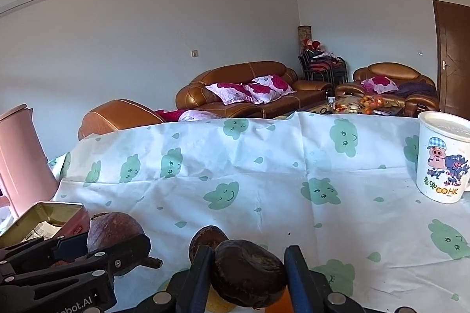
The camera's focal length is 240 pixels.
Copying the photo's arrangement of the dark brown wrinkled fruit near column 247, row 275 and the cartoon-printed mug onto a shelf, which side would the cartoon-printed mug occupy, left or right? Right
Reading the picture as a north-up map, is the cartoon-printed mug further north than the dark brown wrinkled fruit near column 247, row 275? Yes
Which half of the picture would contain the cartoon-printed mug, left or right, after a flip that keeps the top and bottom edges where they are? Left
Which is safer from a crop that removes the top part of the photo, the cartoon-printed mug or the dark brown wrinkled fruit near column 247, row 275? The dark brown wrinkled fruit
